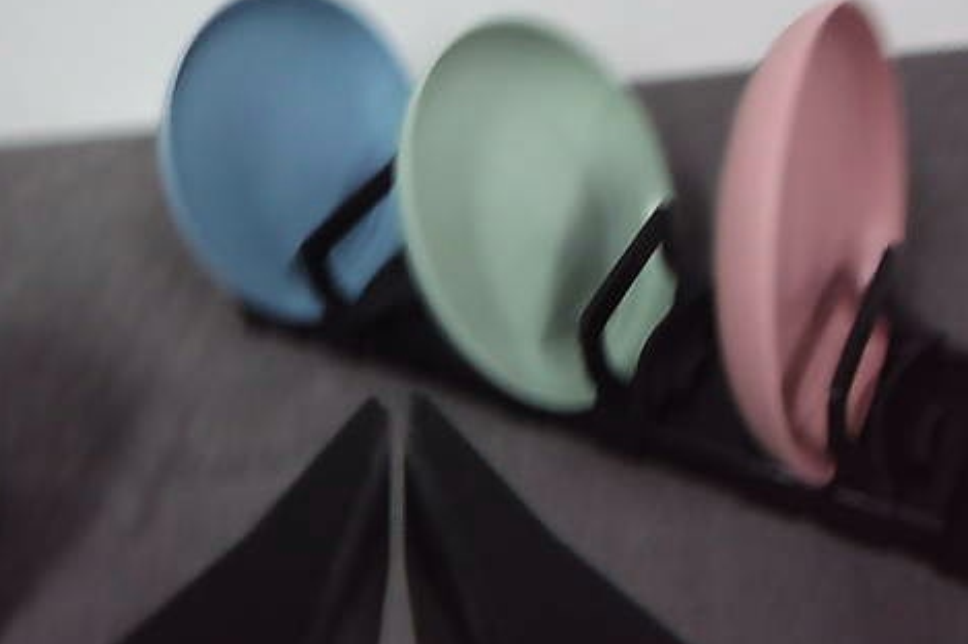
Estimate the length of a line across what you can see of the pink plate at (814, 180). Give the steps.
True size ≈ 17.5 cm
Edges: (764, 446), (852, 3)
Size in pixels = √((852 - 764)² + (446 - 3)²) = 452 px
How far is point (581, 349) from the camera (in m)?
0.470
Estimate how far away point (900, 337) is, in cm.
44.5
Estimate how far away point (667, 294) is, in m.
0.500
